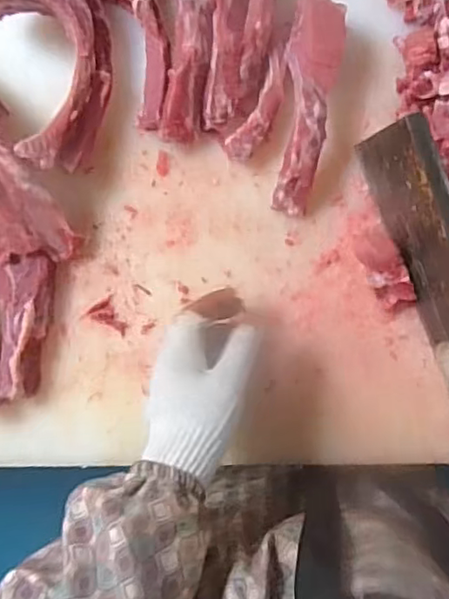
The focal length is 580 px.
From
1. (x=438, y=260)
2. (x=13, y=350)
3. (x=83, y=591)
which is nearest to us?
(x=83, y=591)

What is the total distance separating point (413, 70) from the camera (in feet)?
1.852

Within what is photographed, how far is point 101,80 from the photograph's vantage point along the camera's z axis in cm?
56.8

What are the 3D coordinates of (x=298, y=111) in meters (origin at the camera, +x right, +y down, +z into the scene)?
(0.071, -0.181, 0.534)

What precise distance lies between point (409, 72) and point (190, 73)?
22.8 cm

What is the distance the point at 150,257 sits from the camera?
0.610 meters

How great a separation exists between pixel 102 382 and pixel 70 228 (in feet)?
0.521

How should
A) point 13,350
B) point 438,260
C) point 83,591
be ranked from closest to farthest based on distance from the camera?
point 83,591 → point 438,260 → point 13,350

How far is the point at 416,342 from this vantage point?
0.595 meters

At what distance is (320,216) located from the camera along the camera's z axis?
596mm

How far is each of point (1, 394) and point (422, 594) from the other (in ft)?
1.313

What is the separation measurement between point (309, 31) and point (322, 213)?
0.182 m

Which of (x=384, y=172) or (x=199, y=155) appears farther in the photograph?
(x=199, y=155)

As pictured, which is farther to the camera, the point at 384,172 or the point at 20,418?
the point at 20,418

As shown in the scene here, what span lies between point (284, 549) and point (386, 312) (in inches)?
9.60

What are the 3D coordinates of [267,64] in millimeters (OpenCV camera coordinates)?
(44, -241, 568)

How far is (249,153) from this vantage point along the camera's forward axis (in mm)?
567

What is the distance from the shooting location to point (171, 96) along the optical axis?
1.783 feet

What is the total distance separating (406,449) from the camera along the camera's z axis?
22.98 inches

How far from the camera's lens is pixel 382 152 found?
20.66 inches

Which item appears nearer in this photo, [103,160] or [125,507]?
[125,507]

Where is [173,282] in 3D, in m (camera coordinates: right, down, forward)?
(-0.051, -0.020, 0.611)
